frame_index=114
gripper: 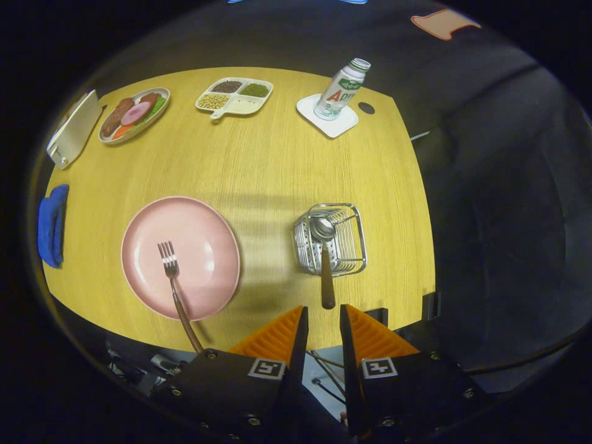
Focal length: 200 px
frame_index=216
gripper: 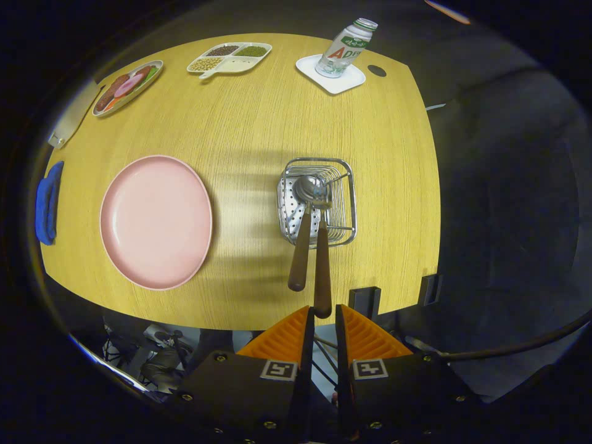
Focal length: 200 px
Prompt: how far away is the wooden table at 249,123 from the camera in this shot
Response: 28.8cm

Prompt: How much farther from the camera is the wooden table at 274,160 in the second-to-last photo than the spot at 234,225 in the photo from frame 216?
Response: 7.7cm

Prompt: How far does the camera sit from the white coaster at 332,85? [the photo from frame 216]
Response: 30.8cm

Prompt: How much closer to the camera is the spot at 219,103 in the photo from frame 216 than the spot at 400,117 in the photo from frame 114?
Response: 22.3cm

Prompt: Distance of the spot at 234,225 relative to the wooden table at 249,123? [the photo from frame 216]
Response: 19.2cm

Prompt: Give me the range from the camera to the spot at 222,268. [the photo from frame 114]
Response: 28.7cm

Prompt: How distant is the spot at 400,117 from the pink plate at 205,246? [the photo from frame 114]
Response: 67.7cm

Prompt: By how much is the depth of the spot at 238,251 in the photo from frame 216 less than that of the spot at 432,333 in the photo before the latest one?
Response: 36.2cm

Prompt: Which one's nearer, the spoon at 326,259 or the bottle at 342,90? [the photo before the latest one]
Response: The spoon

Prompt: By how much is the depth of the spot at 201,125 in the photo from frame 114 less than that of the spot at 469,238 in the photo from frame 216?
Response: 12.3cm

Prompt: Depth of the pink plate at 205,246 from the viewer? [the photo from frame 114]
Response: 29.0cm

